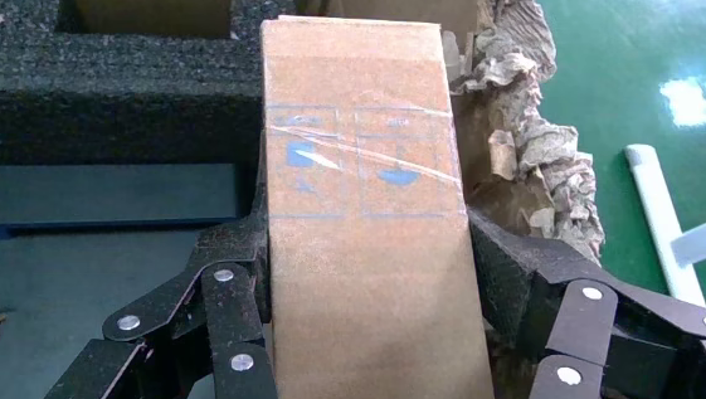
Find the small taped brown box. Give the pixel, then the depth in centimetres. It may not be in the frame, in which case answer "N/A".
(360, 144), 14.5 cm
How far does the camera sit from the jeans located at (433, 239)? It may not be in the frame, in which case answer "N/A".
N/A
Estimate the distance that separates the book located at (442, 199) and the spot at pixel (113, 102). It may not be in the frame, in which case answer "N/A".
N/A
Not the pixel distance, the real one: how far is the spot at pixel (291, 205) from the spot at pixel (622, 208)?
133.3 cm.
